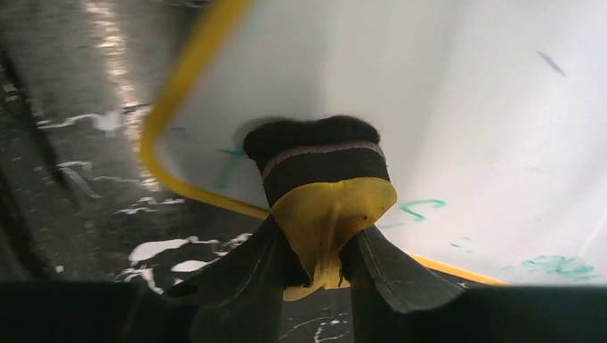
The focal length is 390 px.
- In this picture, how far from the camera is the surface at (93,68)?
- 14.7 centimetres
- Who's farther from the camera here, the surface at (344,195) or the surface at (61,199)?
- the surface at (61,199)
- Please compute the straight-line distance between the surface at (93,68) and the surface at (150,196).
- 5.8 centimetres
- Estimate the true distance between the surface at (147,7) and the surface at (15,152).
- 7.8 centimetres
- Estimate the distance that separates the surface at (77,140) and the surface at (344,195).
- 10.9 centimetres
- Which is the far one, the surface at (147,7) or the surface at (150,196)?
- the surface at (150,196)
